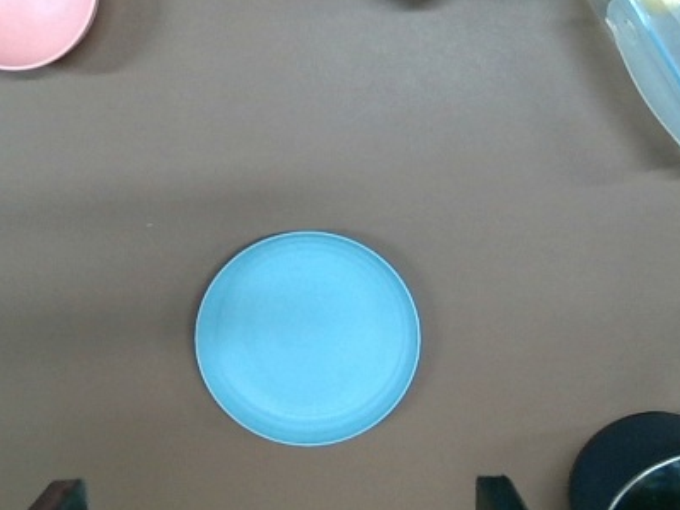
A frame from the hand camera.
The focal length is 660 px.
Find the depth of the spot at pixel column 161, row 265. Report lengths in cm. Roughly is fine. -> 59
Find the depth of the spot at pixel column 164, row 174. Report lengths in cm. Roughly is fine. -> 58
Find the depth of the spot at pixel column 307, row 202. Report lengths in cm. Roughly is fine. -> 59
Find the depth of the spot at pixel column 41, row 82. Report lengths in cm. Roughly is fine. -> 56
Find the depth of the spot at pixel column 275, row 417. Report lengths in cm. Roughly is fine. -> 62
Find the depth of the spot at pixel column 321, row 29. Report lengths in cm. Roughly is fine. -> 55
